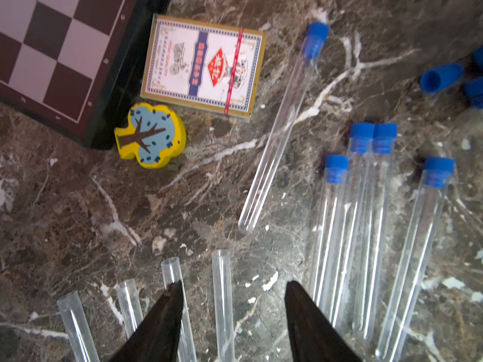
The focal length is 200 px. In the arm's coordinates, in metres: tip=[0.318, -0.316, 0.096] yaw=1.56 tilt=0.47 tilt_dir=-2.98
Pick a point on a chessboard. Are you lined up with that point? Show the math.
Chessboard: pixel (24, 56)
Going straight down, the gripper lands at: (239, 238)
Offset right in the image ≈ -0.163 m
Offset up in the image ≈ 0.136 m
Image right, in the arm's axes = (cos(yaw), sin(yaw)) = (cos(1.56), sin(1.56)) = (0.011, 1.000)
Image up, in the arm's axes = (-sin(yaw), cos(yaw)) = (-1.000, 0.011)
Move = offset right * image right + offset up * image up = -0.163 * (0.011, 1.000) + 0.136 * (-1.000, 0.011) = (-0.138, -0.162) m
Target = tip + move = (0.318, -0.316) + (-0.138, -0.162) = (0.180, -0.478) m
Length of the move = sqrt((-0.138)^2 + (-0.162)^2) = 0.213 m
Lined up (within 0.02 m)? 0.213 >= 0.02, so no
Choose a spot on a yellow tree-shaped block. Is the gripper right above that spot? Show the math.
Yellow tree-shaped block: pixel (150, 136)
Going straight down, the gripper lands at: (239, 238)
Offset right in the image ≈ -0.070 m
Offset up in the image ≈ 0.079 m
Image right, in the arm's axes = (cos(yaw), sin(yaw)) = (cos(1.56), sin(1.56)) = (0.011, 1.000)
Image up, in the arm's axes = (-sin(yaw), cos(yaw)) = (-1.000, 0.011)
Move = offset right * image right + offset up * image up = -0.070 * (0.011, 1.000) + 0.079 * (-1.000, 0.011) = (-0.080, -0.069) m
Target = tip + move = (0.318, -0.316) + (-0.080, -0.069) = (0.238, -0.385) m
Length of the move = sqrt((-0.080)^2 + (-0.069)^2) = 0.106 m
Lined up (within 0.02 m)? 0.106 >= 0.02, so no
